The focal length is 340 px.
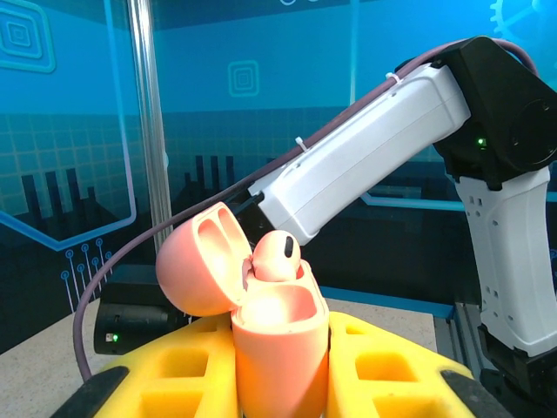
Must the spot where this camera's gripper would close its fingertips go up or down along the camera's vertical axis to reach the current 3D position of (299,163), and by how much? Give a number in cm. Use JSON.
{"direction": "up", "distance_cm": 6.9}

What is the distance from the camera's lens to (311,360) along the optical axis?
0.068 metres

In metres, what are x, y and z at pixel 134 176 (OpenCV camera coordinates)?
(-0.358, -0.080, 0.838)

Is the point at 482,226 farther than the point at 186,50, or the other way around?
the point at 186,50

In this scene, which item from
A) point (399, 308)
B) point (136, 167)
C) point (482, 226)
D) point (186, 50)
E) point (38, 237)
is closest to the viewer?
point (482, 226)

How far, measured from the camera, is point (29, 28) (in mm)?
588

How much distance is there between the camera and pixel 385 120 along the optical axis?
0.261m

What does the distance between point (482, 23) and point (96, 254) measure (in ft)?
2.912

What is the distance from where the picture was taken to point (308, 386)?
0.227 feet

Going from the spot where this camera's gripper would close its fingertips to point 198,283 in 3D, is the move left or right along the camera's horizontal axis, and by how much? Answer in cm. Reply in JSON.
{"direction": "left", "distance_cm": 1.8}

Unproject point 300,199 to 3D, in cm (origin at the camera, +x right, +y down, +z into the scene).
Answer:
(1.7, -0.7, 25.7)

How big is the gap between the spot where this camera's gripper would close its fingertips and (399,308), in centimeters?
69.1

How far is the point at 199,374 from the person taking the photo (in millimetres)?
68

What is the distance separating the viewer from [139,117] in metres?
0.836

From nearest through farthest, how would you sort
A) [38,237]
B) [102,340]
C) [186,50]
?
1. [102,340]
2. [38,237]
3. [186,50]

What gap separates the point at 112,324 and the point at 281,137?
0.582 m

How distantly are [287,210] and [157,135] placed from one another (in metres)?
0.700

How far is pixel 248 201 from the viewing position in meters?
0.249

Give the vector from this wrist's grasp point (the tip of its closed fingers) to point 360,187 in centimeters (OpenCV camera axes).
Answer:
(6.4, -5.1, 17.6)

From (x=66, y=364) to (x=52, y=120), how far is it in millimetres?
439

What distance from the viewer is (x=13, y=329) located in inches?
23.49

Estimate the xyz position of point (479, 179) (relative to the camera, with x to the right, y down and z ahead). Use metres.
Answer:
(0.183, -0.026, 0.306)

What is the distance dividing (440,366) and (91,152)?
0.798 m

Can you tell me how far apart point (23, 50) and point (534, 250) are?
2.626 ft

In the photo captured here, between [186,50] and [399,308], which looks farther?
[186,50]

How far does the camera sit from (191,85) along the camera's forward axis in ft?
2.639

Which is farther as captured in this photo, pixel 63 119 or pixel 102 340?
pixel 63 119
